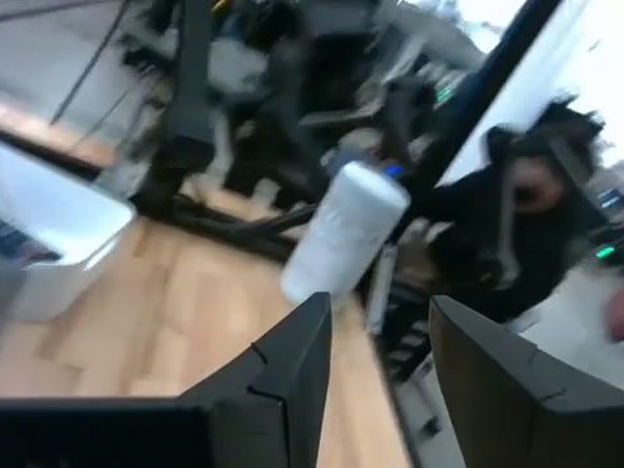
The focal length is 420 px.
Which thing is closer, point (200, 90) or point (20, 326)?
point (20, 326)

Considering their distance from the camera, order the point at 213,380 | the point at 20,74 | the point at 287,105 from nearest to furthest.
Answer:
1. the point at 213,380
2. the point at 287,105
3. the point at 20,74

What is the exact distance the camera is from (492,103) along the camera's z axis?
534mm

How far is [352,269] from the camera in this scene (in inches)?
23.74

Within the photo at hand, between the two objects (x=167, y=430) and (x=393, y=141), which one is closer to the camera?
(x=167, y=430)

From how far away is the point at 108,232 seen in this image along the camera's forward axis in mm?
503

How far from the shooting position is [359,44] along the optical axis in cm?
36.1

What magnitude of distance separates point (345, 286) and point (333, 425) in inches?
7.97

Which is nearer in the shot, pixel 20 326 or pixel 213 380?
pixel 213 380

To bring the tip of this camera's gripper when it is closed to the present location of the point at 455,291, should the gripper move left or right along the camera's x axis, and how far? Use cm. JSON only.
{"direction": "right", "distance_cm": 25.8}

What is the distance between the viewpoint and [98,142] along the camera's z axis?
2.412 ft

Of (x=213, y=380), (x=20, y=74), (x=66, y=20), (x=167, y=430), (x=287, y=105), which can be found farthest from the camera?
(x=66, y=20)

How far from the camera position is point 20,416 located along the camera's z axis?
37 millimetres

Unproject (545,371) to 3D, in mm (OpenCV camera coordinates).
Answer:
(37, 22, 63)

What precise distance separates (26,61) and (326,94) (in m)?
3.158

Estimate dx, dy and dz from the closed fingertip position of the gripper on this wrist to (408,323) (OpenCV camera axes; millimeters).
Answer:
(170, 153, 695)

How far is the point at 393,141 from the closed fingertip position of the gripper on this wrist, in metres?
0.307

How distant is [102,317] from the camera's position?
17.85 inches

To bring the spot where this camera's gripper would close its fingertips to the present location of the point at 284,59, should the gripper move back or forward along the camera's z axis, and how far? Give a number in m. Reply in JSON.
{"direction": "forward", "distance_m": 0.290}

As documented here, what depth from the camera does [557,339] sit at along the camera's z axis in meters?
2.739

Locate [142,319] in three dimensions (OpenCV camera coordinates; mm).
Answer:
(-187, 94, 478)

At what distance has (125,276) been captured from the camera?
0.517 metres

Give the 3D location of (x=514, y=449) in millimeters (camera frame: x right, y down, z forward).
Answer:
(31, 33, 62)

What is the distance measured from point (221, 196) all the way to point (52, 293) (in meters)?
0.381

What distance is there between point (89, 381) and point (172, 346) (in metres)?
0.091

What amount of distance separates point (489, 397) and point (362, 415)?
0.482 m

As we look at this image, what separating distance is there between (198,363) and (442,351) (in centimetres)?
41.5
